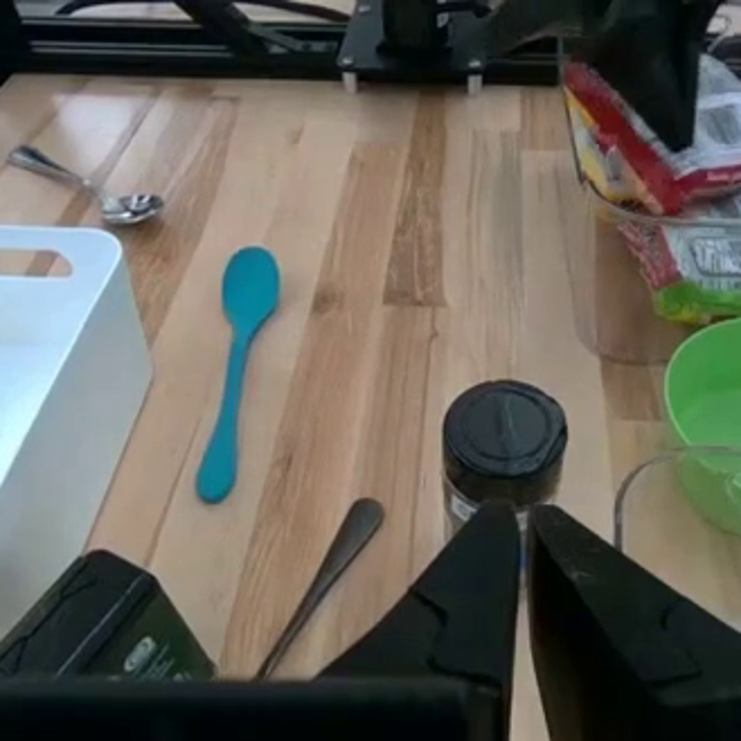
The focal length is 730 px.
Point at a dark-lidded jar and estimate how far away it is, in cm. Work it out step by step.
Position in the image: (507, 435)
Endpoints: (445, 460), (562, 456)
Span in pixels = √((562 − 445)² + (460 − 456)²) = 117 px
Real span ≈ 4.0 cm
Distance from the camera = focal length × real span / span in pixels = 730 × 4.0 / 117 = 25.0 cm
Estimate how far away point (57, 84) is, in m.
0.641
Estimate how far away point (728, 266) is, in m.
0.397
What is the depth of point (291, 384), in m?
0.412
